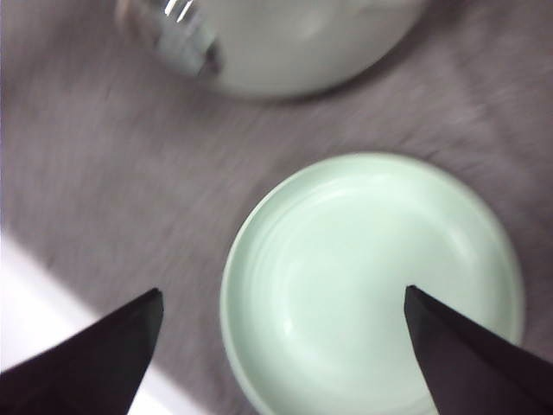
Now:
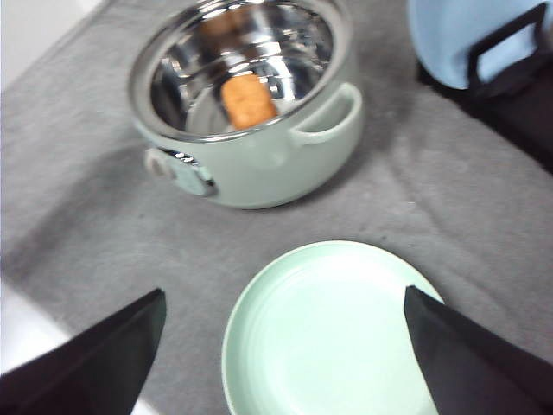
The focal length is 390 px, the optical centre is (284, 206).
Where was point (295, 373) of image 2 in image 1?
[314, 316]
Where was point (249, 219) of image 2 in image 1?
[255, 113]
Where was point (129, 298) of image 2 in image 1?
[96, 205]
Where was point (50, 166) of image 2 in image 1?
out of view
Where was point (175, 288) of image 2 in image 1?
[157, 198]
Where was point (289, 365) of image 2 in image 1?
[305, 305]
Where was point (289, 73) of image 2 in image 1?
out of view
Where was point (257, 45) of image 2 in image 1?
out of view
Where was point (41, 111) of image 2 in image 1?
out of view
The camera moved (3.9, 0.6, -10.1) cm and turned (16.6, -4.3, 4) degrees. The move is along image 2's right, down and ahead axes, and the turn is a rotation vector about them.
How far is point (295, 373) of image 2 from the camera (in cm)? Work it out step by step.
In image 1: (314, 316)
Lens distortion: small
With the camera's turn undone = (314, 316) rotated by (-16.6, 4.3, -4) degrees = (363, 451)
Shift in y = 451 - 373 = 78 px
Pixels from centre = 451 - 206 = 245 px
Depth = (focal length · move down - pixels from centre · move ahead) / shift = (390 · 0.6 - 245 · (-10.1)) / 78 = (234 - (-2474.5)) / 78 = 2708.5 / 78 = 34.7 cm
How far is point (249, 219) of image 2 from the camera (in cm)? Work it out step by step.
In image 1: (255, 113)
Lens distortion: small
With the camera's turn undone = (255, 113) rotated by (-16.6, 4.3, -4) degrees = (283, 229)
Shift in x = 283 - 249 = 34 px
Pixels from centre = 283 - 284 = -1 px
Depth = (focal length · move right - pixels from centre · move ahead) / shift = (390 · 3.9 - (-1) · (-10.1)) / 34 = (1521 - 10.1) / 34 = 1510.9 / 34 = 44.4 cm
